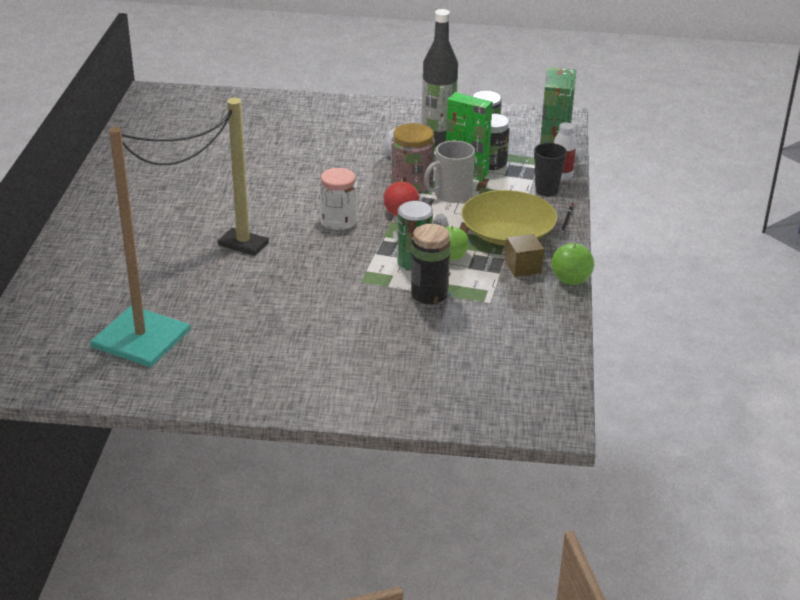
Say how far the jar near (338,199) is from the bottle near (439,78). (Unit: m) A rough figure will do.
0.4
Tell me the depth offset from the jar near (338,199) to the spot at pixel (452,36). (Unit: m) A rough figure will do.
2.5
How far is the box near (557,102) from where the picture was taken (m)? A rough figure will do.
2.8
Please tell me the depth of the bowl near (508,215) as seen from the camera. (Unit: m) A rough figure will do.
2.7
